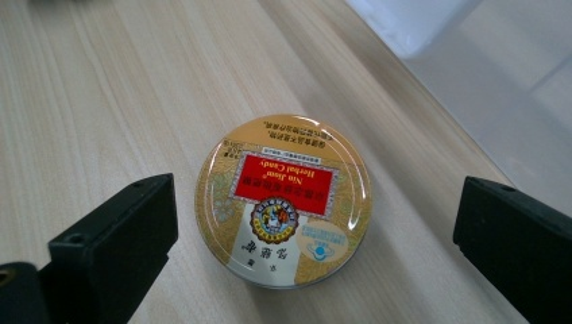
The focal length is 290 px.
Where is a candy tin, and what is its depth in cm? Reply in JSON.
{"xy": [282, 199], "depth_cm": 11.5}
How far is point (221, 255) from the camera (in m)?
0.108
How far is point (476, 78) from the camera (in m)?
0.157
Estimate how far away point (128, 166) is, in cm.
14.9
